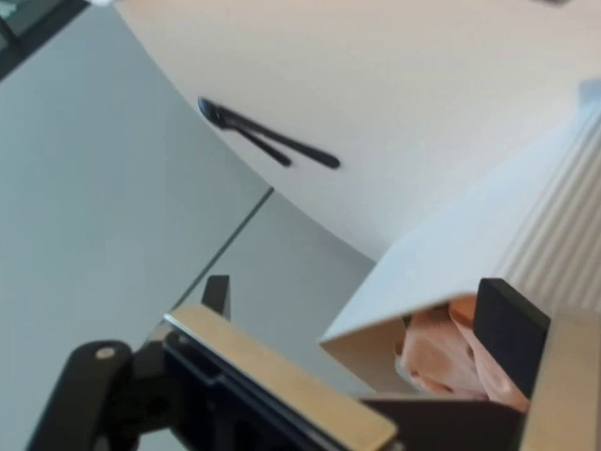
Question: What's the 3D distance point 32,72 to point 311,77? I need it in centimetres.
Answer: 119.8

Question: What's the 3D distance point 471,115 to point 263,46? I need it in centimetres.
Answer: 21.8

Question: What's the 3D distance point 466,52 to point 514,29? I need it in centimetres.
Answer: 3.8

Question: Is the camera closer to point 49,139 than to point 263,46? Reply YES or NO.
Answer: NO

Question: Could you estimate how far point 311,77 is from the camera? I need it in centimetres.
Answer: 45.9

